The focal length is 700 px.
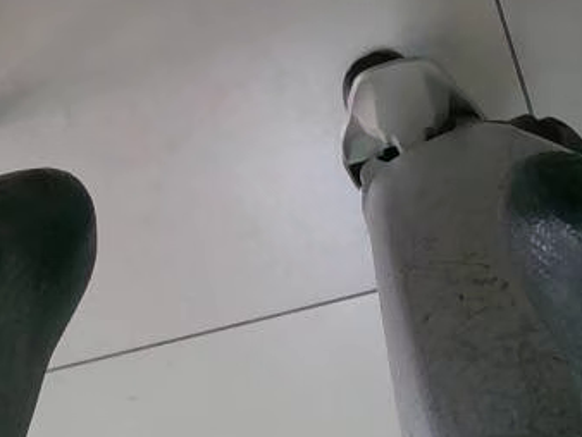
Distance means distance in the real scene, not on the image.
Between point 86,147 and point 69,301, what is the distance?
554mm

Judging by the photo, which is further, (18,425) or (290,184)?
(290,184)

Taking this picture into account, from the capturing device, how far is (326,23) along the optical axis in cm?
55.8

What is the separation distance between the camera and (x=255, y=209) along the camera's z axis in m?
0.614

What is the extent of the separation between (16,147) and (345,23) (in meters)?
0.321

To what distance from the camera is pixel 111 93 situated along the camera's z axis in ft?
1.971

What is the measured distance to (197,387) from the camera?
674mm

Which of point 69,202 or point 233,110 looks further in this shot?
point 233,110

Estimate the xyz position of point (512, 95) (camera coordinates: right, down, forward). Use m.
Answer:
(0.174, -0.098, 0.552)

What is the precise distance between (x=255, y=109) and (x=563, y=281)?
513 mm

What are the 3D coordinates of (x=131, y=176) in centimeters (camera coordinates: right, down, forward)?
(-14.4, -3.8, 62.1)

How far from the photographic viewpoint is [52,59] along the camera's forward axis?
0.599 metres

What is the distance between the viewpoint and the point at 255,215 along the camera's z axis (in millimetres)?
616

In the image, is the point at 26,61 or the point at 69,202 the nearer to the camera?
the point at 69,202

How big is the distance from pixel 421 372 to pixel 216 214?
1.631 ft

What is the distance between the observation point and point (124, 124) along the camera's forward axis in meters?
0.607

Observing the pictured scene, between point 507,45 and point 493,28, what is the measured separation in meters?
0.017

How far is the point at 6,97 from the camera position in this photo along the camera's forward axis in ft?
2.012

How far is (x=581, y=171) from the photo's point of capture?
0.091 m

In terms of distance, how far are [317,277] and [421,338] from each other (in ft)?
1.594

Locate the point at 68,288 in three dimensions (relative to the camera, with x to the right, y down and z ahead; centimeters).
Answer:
(-2.9, 0.9, 9.1)
